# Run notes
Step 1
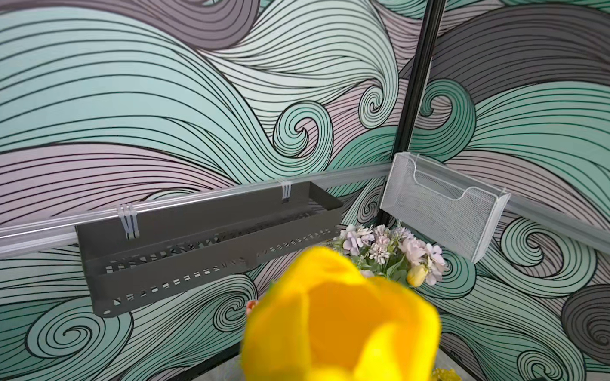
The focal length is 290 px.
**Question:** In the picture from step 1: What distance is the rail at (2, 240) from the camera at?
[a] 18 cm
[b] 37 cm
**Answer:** b

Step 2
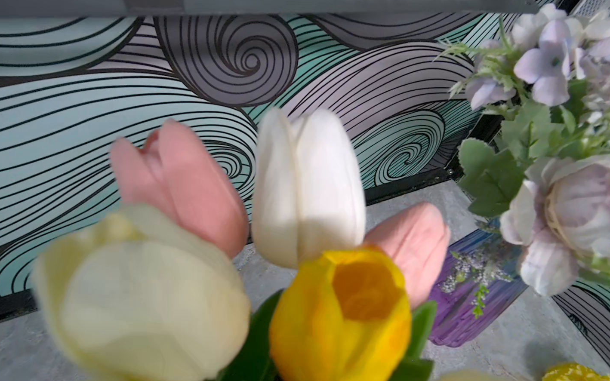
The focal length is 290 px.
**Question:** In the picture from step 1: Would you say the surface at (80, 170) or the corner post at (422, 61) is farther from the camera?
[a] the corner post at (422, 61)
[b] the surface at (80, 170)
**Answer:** a

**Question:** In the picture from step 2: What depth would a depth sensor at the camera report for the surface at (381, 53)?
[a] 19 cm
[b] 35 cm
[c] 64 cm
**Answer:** b

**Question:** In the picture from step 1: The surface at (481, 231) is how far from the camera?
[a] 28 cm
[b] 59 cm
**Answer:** b

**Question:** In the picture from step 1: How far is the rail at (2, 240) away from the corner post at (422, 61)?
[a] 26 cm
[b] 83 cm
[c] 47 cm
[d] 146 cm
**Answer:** b

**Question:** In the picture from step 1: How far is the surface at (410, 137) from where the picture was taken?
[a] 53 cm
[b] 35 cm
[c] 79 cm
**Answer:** c

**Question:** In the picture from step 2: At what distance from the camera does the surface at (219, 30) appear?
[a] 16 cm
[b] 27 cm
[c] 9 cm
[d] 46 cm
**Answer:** b

